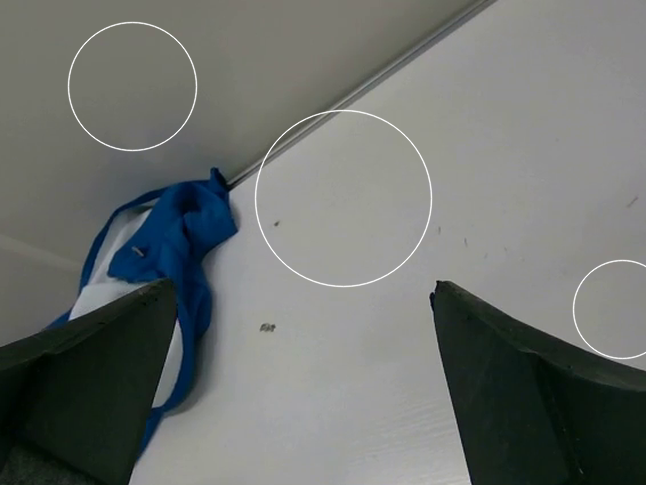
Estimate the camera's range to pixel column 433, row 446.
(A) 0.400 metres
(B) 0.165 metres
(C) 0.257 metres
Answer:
A
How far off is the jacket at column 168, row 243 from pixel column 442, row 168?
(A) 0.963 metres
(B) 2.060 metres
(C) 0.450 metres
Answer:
C
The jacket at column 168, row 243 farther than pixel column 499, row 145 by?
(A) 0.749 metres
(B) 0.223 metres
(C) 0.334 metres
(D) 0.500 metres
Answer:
B
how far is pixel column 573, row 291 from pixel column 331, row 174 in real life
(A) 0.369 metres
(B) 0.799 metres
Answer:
A
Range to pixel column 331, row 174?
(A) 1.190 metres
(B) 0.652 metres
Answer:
B
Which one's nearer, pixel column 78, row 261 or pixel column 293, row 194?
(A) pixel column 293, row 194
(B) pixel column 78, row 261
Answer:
A
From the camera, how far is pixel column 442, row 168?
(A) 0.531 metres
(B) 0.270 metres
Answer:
A
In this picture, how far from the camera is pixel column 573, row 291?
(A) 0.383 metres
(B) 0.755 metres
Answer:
A
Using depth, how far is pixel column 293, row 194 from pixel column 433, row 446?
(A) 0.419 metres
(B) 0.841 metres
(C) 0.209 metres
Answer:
A
